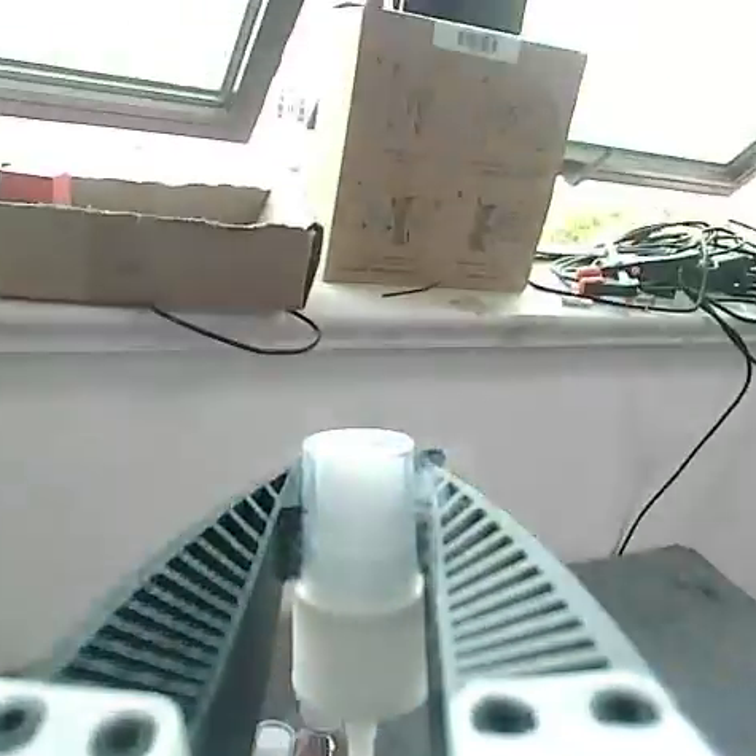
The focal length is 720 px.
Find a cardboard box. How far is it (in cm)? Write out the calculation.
Location: (444, 126)
Edge pixels: (317, 133), (551, 188)
Size in the image = √((551 − 317)² + (188 − 133)²) = 240 px
True size ≈ 18.3 cm
Depth = focal length × true size ÷ size in the image = 720 × 18.3 ÷ 240 = 54.9 cm
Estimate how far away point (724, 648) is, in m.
0.611
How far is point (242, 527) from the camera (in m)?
0.115
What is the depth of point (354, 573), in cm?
12.1
